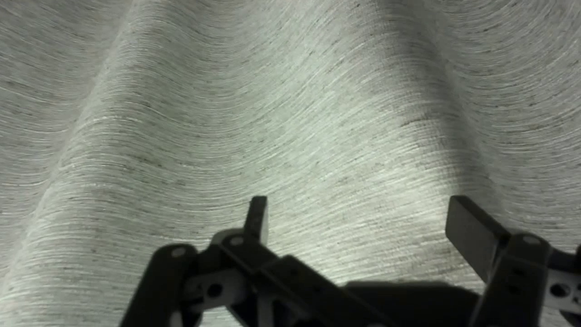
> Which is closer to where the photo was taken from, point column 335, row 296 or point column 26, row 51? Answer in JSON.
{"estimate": "point column 335, row 296"}
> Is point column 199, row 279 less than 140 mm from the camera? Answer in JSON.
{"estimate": true}
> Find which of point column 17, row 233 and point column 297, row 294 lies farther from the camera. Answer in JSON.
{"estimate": "point column 17, row 233"}
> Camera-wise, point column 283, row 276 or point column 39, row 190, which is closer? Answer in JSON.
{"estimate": "point column 283, row 276"}
